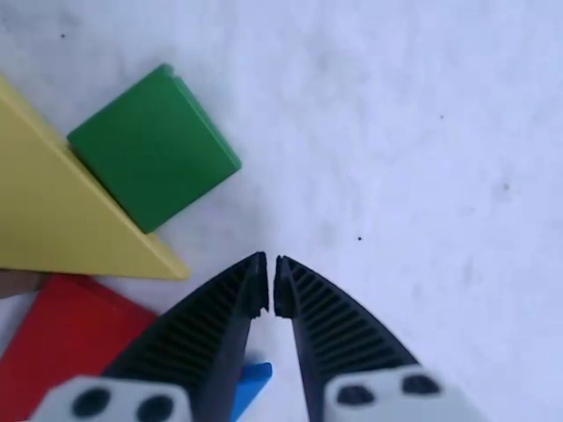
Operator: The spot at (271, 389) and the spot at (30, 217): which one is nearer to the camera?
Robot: The spot at (30, 217) is nearer.
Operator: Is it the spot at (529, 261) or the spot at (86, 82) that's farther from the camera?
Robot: It would be the spot at (529, 261).
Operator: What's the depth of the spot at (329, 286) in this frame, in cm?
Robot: It's roughly 10.8 centimeters from the lens.
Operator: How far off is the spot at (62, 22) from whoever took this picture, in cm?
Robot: 11.3 centimeters from the camera.
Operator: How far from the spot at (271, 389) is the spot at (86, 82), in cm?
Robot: Estimated: 11.8 centimeters.
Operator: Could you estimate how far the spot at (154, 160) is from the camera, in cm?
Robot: Roughly 11.4 centimeters from the viewpoint.
